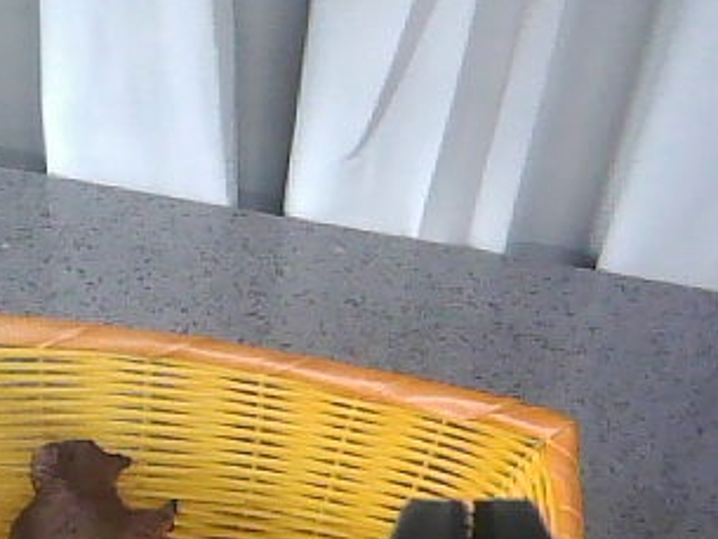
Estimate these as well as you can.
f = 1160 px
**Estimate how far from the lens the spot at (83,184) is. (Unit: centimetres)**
It's roughly 65.5 cm from the lens.

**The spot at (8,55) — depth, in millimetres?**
The depth is 637 mm.

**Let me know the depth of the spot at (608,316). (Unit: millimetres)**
635 mm from the camera.

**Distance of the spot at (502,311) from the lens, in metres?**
Approximately 0.625 m.

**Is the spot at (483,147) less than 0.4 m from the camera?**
no

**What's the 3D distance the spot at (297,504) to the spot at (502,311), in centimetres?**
Around 18.3 cm, point to point.

